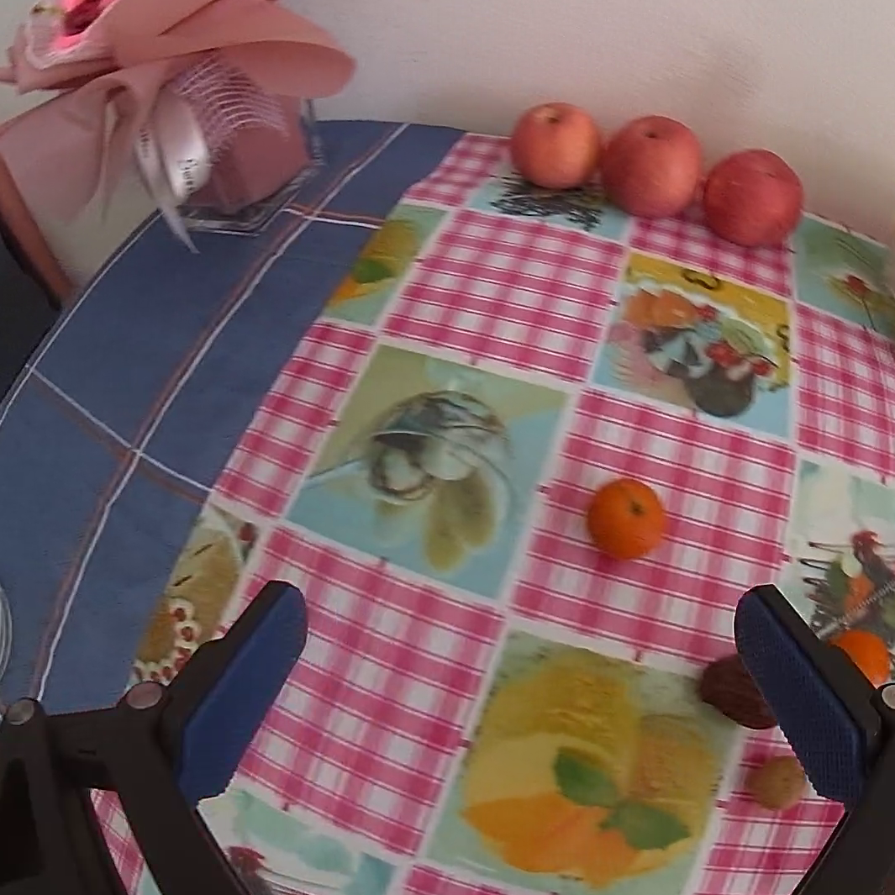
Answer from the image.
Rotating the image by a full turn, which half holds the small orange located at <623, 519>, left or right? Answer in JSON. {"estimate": "right"}
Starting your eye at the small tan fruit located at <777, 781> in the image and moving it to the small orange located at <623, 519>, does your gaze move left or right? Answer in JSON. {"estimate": "left"}
